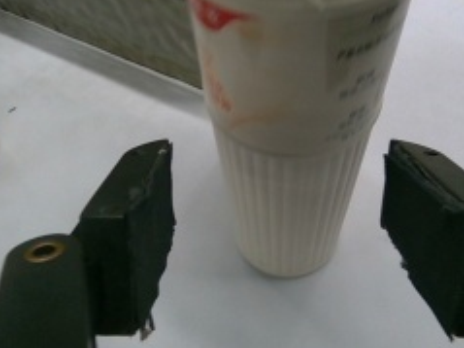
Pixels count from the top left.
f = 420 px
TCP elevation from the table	11.9 centimeters
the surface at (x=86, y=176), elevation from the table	0.0 centimeters
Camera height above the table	21.6 centimeters
